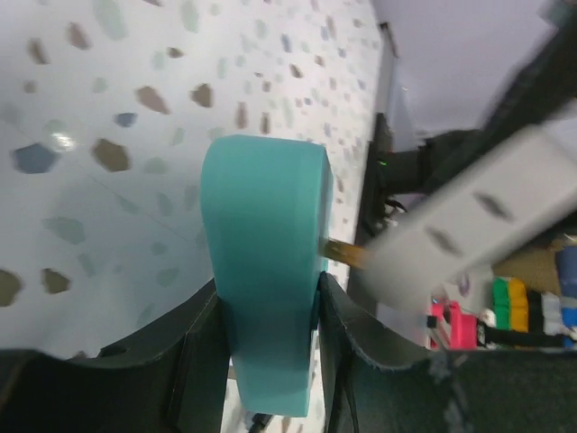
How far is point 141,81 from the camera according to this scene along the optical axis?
178 millimetres

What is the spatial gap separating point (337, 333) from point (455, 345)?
1.155m

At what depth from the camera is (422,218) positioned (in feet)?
0.267

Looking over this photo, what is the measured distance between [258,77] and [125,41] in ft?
0.382

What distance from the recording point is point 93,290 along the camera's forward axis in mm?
153

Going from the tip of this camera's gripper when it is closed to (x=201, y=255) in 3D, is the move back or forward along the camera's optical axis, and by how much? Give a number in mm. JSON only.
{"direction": "forward", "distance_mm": 63}

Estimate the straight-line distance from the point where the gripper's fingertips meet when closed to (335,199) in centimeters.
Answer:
25.9

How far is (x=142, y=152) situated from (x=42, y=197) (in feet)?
0.174

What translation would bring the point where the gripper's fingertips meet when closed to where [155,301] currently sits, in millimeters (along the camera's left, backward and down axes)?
(64, -33, 18)

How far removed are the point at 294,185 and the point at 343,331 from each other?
0.122ft

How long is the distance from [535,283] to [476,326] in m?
1.398

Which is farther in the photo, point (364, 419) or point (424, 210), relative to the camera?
point (424, 210)

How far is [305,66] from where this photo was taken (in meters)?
0.344

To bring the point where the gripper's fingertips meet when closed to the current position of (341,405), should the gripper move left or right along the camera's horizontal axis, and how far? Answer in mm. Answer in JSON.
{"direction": "right", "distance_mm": 18}

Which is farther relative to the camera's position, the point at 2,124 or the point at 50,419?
the point at 2,124

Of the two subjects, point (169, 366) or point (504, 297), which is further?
point (504, 297)

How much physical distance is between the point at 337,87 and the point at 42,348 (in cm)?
38.0

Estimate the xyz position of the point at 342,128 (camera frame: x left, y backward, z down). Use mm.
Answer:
(-58, -426, -110)

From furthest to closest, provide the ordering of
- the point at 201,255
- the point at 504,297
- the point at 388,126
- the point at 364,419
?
the point at 504,297 → the point at 388,126 → the point at 201,255 → the point at 364,419

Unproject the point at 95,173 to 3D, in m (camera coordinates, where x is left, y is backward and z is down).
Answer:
(0.089, -0.155, -0.020)

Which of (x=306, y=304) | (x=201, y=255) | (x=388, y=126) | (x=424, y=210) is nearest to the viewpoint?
(x=424, y=210)

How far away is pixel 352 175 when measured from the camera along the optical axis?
45.3 centimetres

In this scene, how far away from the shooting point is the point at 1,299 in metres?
0.124

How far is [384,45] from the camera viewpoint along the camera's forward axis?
614 millimetres

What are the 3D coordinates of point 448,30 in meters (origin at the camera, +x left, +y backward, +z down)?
(-0.271, -0.611, -0.332)

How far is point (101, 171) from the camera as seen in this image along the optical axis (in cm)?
15.8

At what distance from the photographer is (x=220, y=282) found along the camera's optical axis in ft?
0.342
